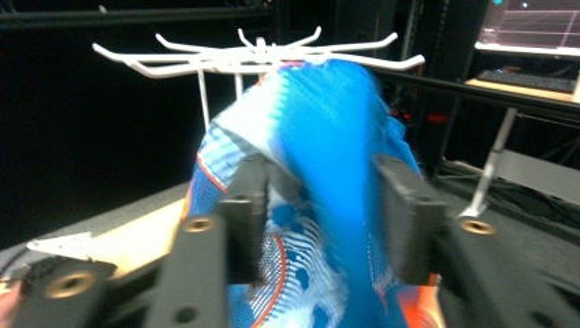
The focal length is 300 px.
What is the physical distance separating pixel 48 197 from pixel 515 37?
2.159 meters

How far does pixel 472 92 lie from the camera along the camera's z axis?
3.158 feet

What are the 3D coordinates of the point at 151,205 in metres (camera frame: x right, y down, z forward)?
(-0.760, 0.231, 1.628)

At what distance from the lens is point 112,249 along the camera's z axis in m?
0.586

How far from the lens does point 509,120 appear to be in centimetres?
138.4

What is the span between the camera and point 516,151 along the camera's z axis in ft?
5.623

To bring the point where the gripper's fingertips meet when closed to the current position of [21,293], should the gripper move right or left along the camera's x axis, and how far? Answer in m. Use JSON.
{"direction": "left", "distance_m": 0.365}

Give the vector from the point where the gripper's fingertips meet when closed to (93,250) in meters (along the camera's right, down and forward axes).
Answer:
(-0.396, 0.166, 0.472)

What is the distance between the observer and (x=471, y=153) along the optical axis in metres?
2.069

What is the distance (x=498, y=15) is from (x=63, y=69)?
182.8cm

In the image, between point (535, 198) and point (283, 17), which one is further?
point (535, 198)

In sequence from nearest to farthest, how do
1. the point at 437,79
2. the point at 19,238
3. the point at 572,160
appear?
the point at 437,79, the point at 19,238, the point at 572,160

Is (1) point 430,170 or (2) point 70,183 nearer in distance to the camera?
(2) point 70,183

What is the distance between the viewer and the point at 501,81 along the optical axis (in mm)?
1203

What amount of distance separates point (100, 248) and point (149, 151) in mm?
1004

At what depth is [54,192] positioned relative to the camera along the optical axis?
1.294 meters

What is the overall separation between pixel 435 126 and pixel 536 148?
0.606m

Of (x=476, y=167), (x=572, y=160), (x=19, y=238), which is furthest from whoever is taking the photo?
(x=476, y=167)

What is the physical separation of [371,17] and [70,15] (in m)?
1.343

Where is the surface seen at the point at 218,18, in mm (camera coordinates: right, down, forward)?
(-329, -672, 1368)

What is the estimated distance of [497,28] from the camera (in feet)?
4.339

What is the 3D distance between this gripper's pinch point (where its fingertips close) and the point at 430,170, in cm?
205.7

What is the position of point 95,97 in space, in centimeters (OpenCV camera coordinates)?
(-82.3, -28.0, 125.0)

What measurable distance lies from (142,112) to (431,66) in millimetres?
1699

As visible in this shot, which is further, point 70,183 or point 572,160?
point 572,160

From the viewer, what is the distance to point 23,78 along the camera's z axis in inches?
42.37

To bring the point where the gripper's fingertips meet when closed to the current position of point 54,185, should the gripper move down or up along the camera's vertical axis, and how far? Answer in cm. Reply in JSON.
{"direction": "down", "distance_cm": 8.7}
